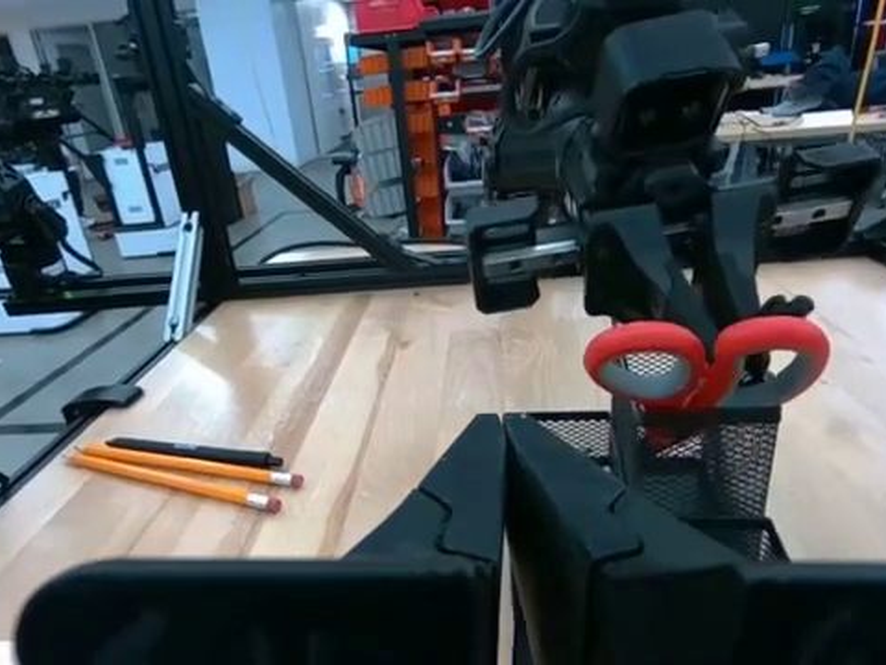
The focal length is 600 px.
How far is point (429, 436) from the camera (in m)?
0.408
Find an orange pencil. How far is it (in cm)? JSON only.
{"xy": [235, 495], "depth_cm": 35.9}
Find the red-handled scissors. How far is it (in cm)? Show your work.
Pixel: (693, 385)
Endpoints: (586, 369), (828, 358)
Size in pixels = sqrt((828 - 586)**2 + (369 - 358)**2) = 242 px
Actual size ~ 8.4 cm
Depth = focal length * actual size / size in pixels = 600 * 8.4 / 242 = 20.8 cm
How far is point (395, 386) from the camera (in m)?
0.478
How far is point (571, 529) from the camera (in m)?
0.064
